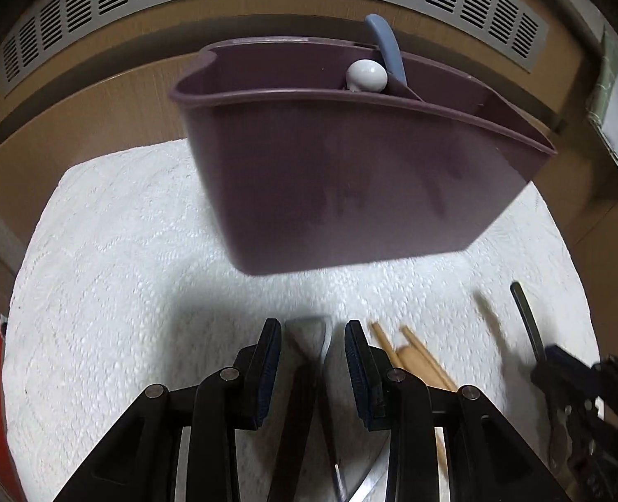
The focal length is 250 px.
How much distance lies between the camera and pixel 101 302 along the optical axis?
0.119 m

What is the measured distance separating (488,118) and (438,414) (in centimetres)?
18.3

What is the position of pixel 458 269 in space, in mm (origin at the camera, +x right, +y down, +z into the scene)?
(107, 13, 159)

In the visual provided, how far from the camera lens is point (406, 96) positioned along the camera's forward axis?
98 mm

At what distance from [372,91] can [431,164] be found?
0.054m

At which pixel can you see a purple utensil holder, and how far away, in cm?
(351,179), 8.8 cm

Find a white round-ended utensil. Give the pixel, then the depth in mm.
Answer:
(365, 77), 103 mm

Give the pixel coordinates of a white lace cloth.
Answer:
(104,270)

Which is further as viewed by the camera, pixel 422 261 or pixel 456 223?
pixel 422 261

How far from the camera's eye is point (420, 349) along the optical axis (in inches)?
4.89

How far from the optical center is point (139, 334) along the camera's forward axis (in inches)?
4.51

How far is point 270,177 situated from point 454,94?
146mm

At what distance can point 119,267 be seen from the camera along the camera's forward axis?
0.134 meters

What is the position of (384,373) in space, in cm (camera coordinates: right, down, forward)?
(2.6, 4.2, 7.8)

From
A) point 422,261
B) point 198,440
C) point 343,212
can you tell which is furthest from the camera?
point 422,261

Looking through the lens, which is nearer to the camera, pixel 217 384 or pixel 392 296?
pixel 217 384

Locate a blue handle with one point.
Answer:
(386, 44)

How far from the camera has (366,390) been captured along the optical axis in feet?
0.239

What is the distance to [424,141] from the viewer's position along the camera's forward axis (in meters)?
0.075

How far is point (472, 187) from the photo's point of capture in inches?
3.96

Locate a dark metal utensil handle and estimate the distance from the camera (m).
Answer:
[308,336], 0.127 m

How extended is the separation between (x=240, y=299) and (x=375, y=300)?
76mm
